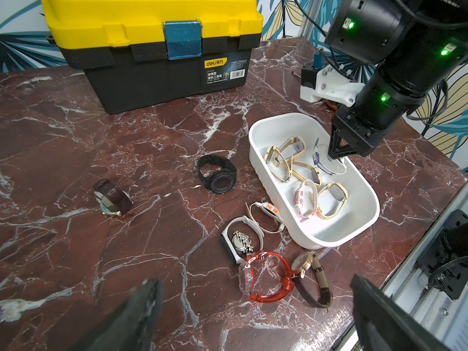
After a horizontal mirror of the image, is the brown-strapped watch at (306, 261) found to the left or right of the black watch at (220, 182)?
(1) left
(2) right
(1) left
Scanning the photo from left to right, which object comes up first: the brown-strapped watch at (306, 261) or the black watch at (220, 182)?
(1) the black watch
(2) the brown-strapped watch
(1) the black watch
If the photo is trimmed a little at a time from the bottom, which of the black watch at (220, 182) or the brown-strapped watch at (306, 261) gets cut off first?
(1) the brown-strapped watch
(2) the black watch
(1) the brown-strapped watch
